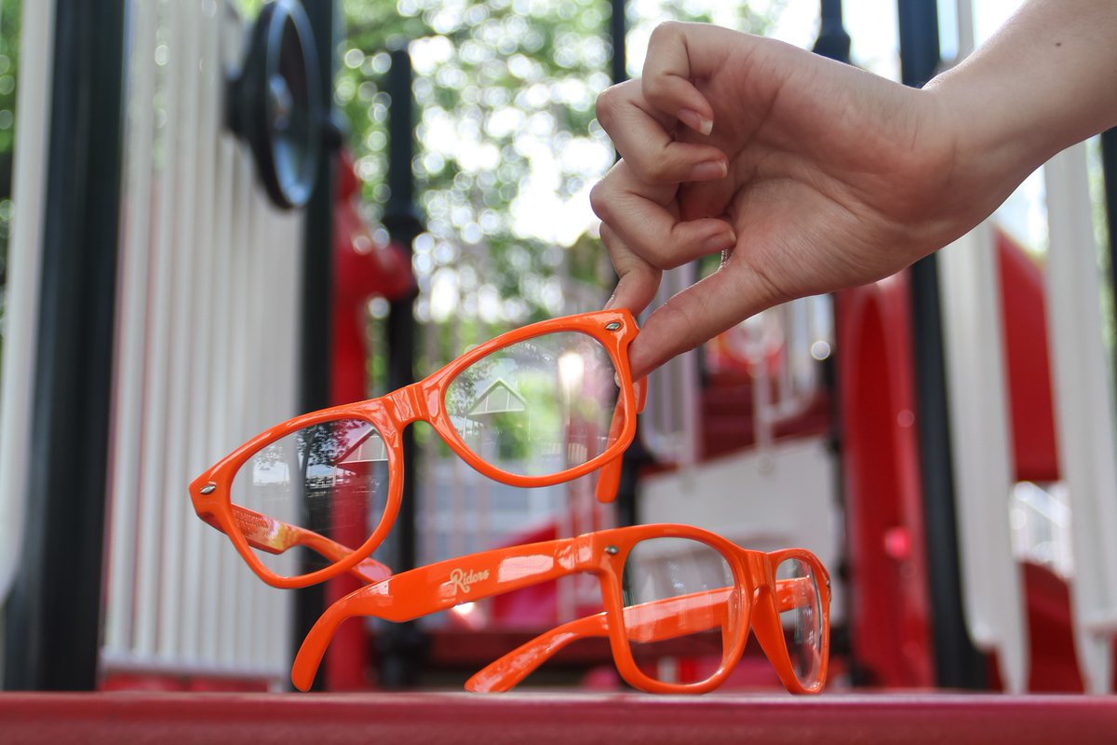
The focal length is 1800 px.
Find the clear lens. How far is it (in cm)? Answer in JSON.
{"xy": [537, 403], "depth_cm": 62.6}
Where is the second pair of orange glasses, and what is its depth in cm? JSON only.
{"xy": [468, 407], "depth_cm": 56.7}
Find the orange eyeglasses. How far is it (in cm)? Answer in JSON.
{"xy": [636, 605], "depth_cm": 55.1}
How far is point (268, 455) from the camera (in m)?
0.550
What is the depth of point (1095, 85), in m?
0.537
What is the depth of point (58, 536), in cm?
83.8
